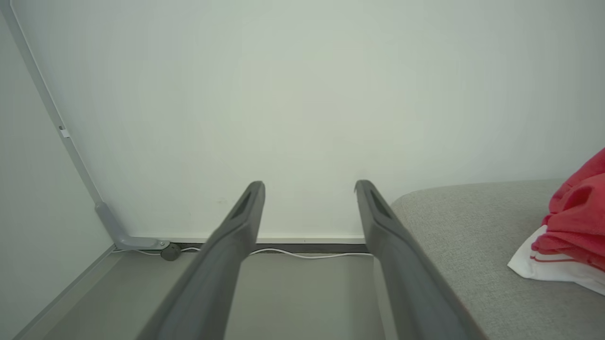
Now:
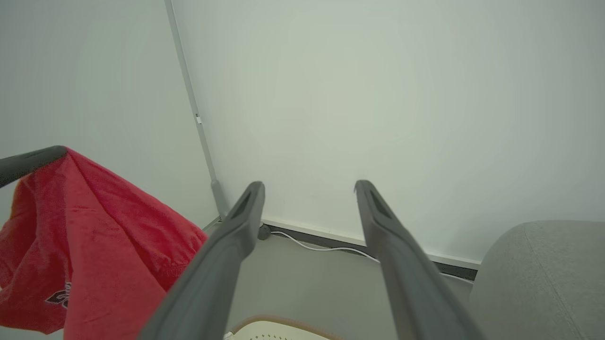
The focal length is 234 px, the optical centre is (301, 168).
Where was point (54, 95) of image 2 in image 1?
out of view
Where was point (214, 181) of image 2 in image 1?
[99, 204]
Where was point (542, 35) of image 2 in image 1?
[397, 28]
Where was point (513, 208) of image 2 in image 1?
[397, 184]
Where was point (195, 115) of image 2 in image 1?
[59, 128]
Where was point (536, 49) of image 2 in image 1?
[393, 41]
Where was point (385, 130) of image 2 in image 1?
[279, 126]
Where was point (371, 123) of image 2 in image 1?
[264, 119]
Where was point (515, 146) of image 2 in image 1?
[390, 129]
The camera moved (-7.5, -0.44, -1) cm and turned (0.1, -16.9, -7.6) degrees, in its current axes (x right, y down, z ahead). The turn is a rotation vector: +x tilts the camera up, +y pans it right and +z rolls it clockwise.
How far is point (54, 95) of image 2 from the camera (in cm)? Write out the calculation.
Match in image 1: out of view, so can't triangulate
Estimated depth ≈ 44.9 cm
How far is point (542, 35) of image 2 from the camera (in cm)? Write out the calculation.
Match in image 1: (397, 28)
Lens distortion: too large to triangulate
Estimated depth ≈ 37.0 cm
